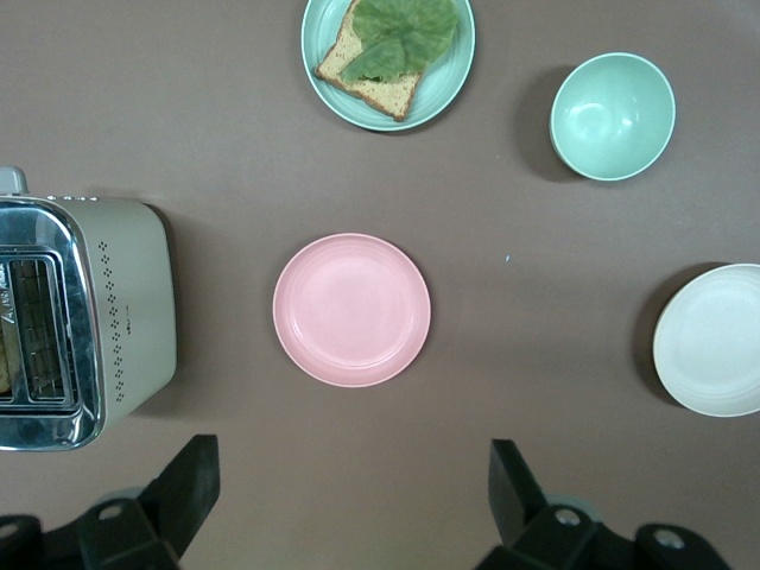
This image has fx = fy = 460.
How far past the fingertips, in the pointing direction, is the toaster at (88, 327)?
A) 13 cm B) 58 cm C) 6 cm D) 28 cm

D)

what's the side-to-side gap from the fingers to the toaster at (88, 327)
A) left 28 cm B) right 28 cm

A)

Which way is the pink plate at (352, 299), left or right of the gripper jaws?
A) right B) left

B)

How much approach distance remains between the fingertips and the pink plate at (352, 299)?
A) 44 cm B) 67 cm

A)

